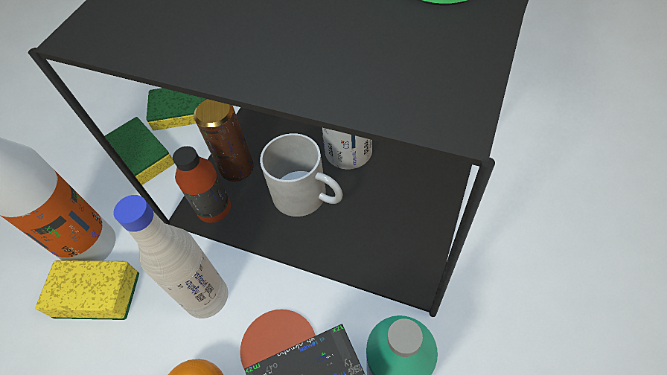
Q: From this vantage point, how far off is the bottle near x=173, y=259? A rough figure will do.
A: 47 cm
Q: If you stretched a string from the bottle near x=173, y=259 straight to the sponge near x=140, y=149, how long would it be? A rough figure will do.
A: 31 cm
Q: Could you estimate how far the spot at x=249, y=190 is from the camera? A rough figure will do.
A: 69 cm
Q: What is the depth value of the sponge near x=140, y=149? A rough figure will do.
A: 72 cm
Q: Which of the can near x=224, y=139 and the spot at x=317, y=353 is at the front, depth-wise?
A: the spot at x=317, y=353
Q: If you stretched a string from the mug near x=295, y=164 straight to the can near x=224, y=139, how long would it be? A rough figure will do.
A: 12 cm
